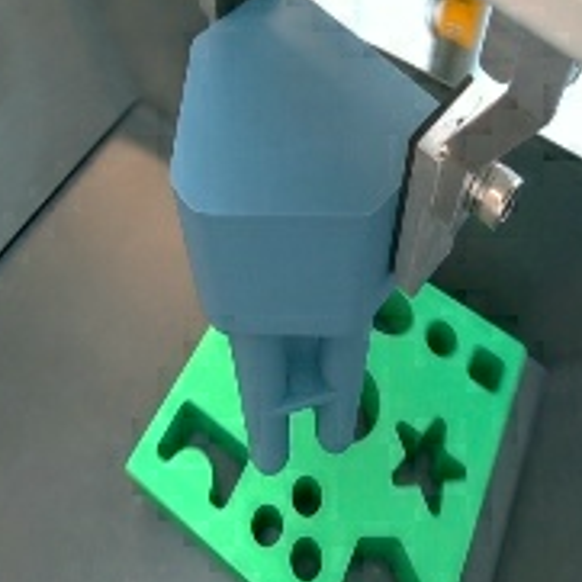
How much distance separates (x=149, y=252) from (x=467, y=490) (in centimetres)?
33.5

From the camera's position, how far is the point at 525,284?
43.6 cm

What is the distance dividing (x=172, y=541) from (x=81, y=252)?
236 mm

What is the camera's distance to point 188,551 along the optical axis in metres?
0.395

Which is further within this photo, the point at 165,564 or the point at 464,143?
the point at 165,564

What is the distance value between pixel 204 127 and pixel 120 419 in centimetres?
35.7

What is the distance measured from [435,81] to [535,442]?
244 mm

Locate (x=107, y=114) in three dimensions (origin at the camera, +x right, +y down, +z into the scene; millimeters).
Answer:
(-208, -151, 568)

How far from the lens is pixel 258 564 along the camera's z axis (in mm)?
343

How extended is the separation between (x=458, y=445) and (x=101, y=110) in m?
0.456

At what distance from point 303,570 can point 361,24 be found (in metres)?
0.370

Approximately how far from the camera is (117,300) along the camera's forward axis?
48.3 cm

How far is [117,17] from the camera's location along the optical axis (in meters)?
0.525

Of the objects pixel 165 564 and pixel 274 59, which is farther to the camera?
pixel 165 564

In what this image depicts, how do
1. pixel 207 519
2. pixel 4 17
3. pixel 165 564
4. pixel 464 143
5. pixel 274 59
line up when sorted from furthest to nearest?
pixel 4 17 > pixel 165 564 > pixel 207 519 > pixel 274 59 > pixel 464 143

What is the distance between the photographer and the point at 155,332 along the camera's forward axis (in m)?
0.470

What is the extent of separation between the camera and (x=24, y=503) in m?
0.406

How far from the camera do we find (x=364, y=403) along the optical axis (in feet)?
1.416

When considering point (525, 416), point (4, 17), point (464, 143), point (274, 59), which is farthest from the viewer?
point (4, 17)

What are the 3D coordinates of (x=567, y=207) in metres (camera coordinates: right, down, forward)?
(0.214, -0.049, 0.380)

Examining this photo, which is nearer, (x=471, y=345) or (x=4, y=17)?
(x=471, y=345)

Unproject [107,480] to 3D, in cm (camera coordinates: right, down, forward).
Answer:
(-14.9, 11.5, 41.5)

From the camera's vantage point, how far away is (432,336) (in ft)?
1.423
